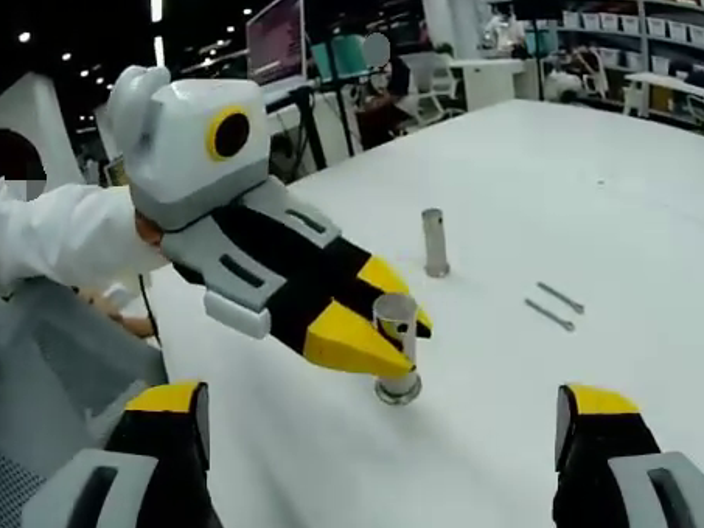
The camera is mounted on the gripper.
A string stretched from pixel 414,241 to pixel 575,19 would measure 5806 millimetres.
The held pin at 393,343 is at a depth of 142 millimetres.
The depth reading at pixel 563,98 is 3313 millimetres.
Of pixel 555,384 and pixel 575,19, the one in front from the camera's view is pixel 555,384.
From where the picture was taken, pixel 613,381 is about 167 millimetres away.
